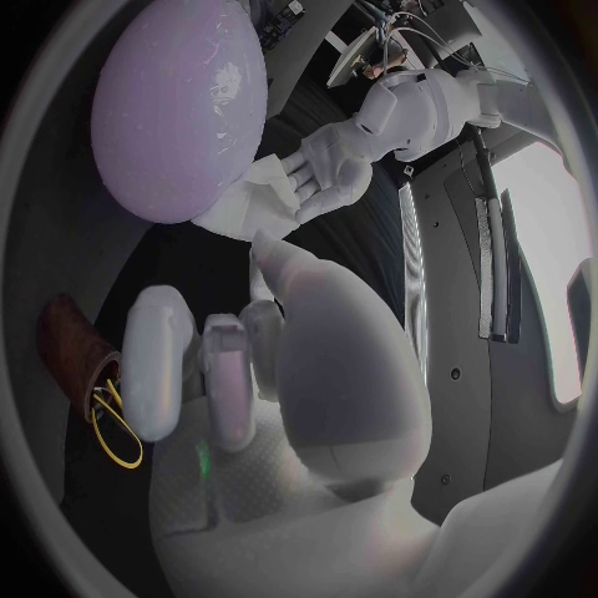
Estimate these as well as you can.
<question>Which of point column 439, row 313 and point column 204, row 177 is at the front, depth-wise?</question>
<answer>Point column 204, row 177.</answer>
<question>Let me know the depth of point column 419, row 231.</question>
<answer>181.9 cm.</answer>
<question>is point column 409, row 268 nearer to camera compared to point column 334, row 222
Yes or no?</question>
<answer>No.</answer>
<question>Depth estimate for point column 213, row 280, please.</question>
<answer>54.0 cm.</answer>
